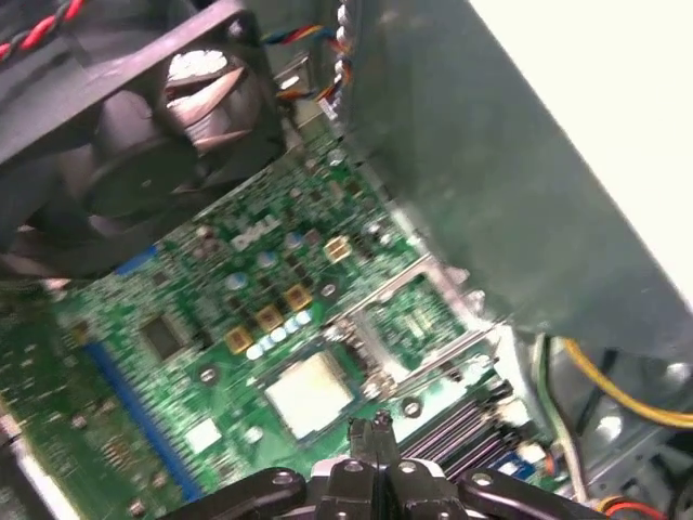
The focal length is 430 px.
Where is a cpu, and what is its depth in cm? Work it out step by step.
Position in the image: (309, 393)
Edge pixels: (280, 415), (344, 373)
Size in pixels = sqrt((344 - 280)^2 + (415 - 373)^2) = 77 px
Physical size: about 3.8 cm
Depth = focal length * physical size / size in pixels = 430 * 3.8 / 77 = 21.2 cm
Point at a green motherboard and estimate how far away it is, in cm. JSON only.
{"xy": [174, 314], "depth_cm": 21.9}
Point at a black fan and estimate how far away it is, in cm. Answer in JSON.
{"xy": [164, 120], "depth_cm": 11.6}
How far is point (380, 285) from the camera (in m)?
0.226
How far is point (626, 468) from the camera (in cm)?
23.1
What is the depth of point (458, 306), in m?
0.225
